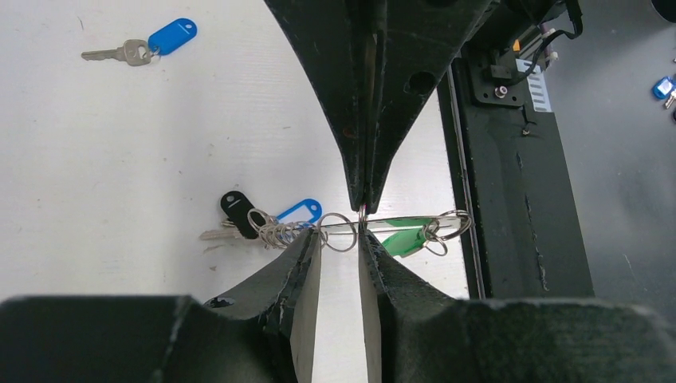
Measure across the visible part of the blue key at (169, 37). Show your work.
Actual size: about 4.9 cm
Edges: (151, 50), (193, 22)
Apparent size = sqrt((193 - 151)^2 + (50 - 22)^2) = 50 px
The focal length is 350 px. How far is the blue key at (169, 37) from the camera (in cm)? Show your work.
Distance from the camera = focal length * actual size / apparent size = 350 * 4.9 / 50 = 34.3 cm
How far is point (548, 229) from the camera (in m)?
0.377
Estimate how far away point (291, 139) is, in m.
0.326
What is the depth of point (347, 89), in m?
0.106
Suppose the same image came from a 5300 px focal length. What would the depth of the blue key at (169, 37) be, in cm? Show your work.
Distance from the camera = focal length * actual size / apparent size = 5300 * 4.9 / 50 = 519.4 cm
